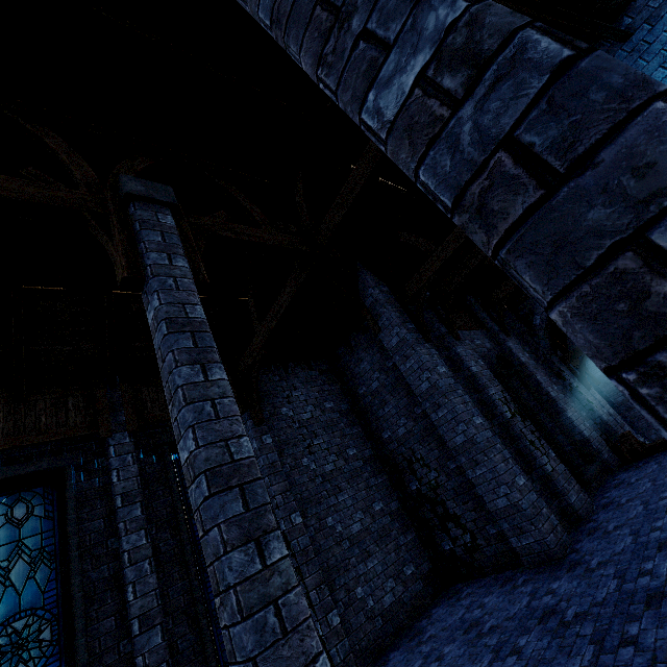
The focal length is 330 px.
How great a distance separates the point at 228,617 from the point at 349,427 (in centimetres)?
805

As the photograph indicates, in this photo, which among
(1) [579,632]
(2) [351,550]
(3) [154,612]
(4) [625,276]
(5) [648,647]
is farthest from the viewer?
(2) [351,550]

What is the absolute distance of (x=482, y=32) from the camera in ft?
3.10

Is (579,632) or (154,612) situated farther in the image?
(154,612)

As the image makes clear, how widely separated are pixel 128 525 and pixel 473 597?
700 cm

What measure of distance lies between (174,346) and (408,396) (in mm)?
7271

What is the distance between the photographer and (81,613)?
16.7 ft

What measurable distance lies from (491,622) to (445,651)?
0.91 meters

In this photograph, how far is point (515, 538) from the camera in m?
7.04

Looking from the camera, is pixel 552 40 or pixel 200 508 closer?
pixel 552 40

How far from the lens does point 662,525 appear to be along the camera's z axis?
18.6 ft

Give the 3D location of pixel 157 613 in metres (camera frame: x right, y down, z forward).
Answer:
(-2.85, 4.55, 5.42)

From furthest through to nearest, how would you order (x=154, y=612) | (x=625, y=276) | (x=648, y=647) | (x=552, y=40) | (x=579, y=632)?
1. (x=154, y=612)
2. (x=579, y=632)
3. (x=648, y=647)
4. (x=552, y=40)
5. (x=625, y=276)

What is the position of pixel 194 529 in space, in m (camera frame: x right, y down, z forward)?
(-2.86, 4.03, 6.84)

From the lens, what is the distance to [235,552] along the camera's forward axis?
2.41m

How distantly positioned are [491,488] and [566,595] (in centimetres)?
229

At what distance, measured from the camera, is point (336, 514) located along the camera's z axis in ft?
26.8

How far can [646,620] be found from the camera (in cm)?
383

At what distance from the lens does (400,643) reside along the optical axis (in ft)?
22.2

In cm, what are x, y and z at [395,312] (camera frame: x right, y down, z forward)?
(176, -61, 945)

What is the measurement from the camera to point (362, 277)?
10.2 metres

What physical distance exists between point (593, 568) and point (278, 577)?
6.04 m

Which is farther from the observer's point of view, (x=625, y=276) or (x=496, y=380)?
(x=496, y=380)
